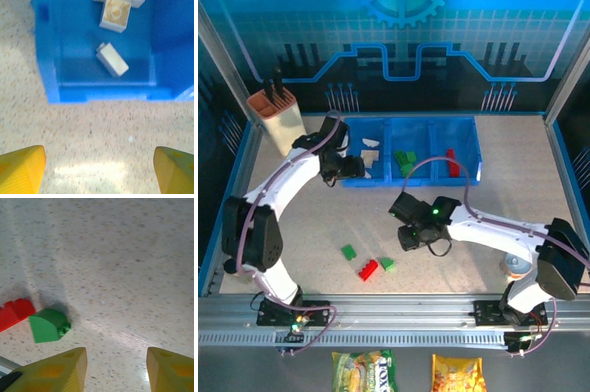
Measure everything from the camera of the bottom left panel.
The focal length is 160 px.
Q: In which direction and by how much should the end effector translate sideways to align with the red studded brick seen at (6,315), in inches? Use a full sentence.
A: The arm's lateral step to align the jaws with the red studded brick seen at (6,315) is 4.6 inches to the left.
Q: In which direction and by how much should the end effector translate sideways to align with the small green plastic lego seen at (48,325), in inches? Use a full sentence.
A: The arm's lateral step to align the jaws with the small green plastic lego seen at (48,325) is 2.8 inches to the left.
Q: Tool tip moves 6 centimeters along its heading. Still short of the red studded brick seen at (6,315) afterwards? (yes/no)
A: yes
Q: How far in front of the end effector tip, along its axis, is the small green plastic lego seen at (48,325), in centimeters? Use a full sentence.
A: To be level with the small green plastic lego seen at (48,325), the gripper must still advance 6.6 centimeters.
